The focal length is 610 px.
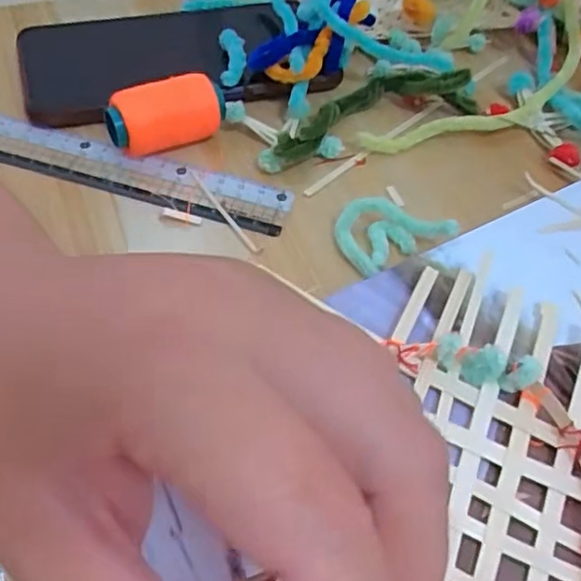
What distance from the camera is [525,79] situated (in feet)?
1.130

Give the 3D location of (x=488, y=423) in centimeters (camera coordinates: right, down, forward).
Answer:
(7.0, 4.7, 21.6)

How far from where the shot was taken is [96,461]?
99mm

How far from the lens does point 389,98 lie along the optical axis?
33.1 cm

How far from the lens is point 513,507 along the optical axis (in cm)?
20.0

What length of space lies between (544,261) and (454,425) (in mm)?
96

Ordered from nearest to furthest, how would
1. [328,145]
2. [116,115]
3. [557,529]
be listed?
[557,529] → [116,115] → [328,145]

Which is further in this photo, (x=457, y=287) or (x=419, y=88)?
(x=419, y=88)

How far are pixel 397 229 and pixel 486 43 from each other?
17.5 cm

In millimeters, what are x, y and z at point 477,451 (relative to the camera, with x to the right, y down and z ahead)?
(64, 55, 209)

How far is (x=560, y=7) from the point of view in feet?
1.185

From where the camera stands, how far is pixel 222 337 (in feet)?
0.325

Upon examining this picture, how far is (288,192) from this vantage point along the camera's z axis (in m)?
0.286

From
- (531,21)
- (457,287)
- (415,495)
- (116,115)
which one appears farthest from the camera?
(531,21)

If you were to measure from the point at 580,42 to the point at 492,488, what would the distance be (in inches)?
11.22

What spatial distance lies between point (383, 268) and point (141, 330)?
0.568 feet

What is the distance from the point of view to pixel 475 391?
22.2 cm

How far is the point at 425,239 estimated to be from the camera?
26.9cm

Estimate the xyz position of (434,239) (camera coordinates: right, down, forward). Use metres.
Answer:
(0.063, -0.022, 0.268)

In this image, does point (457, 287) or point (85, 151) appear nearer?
point (457, 287)

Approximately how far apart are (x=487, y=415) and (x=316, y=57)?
0.199m

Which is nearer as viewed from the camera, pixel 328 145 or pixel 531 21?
pixel 328 145

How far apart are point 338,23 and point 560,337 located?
191mm
